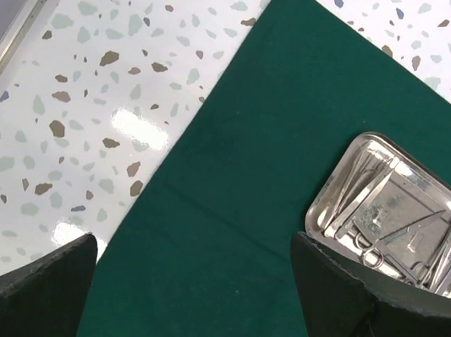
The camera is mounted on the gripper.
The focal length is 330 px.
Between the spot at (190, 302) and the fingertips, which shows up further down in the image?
the spot at (190, 302)
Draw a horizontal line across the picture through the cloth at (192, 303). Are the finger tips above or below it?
above
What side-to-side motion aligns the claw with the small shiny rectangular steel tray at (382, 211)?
23.0 centimeters right
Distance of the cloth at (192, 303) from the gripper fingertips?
27.4 centimeters
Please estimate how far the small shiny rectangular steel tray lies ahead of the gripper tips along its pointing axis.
17.5 centimeters
